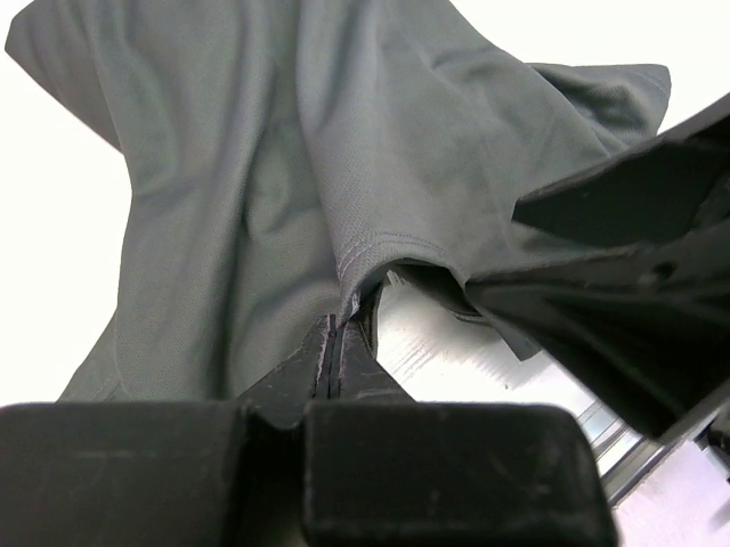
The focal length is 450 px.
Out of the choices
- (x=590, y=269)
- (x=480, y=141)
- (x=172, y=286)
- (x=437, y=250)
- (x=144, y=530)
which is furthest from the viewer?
(x=480, y=141)

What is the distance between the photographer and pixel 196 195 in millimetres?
231

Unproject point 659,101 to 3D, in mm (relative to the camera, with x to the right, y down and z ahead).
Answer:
(174, -101, 254)

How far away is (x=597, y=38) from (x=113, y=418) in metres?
0.35

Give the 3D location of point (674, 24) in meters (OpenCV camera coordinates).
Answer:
(0.208, -0.166, 0.290)

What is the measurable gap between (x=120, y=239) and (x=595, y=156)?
0.27 metres

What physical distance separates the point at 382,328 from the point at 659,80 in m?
0.22

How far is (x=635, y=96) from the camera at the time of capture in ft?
0.82

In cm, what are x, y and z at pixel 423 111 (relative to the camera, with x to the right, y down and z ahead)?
(3.7, -9.1, 24.5)

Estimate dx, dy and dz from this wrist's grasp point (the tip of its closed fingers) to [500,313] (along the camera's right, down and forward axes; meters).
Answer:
(0.057, -0.004, 0.011)

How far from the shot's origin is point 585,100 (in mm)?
258

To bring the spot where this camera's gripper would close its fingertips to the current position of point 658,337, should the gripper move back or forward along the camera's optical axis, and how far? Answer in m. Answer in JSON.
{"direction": "back", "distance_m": 0.026}

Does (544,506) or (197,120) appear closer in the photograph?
(544,506)

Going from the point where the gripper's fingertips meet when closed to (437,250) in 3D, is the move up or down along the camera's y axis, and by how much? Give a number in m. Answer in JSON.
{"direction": "up", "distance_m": 0.028}

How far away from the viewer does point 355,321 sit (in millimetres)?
143

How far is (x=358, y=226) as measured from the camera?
6.80 inches

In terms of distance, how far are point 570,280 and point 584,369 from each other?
38mm

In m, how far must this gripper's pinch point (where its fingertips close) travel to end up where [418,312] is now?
0.12

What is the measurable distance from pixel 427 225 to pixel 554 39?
0.18 meters

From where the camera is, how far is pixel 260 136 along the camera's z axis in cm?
23.2

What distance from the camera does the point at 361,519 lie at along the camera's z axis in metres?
0.03

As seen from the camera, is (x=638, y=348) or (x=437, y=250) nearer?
(x=638, y=348)

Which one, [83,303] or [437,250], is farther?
[83,303]

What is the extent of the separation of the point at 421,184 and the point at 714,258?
0.15m

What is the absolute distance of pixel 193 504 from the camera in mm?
32

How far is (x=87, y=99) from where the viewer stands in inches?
9.75

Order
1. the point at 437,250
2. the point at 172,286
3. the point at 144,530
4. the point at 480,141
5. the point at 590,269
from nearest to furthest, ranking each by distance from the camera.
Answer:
the point at 144,530, the point at 590,269, the point at 437,250, the point at 172,286, the point at 480,141
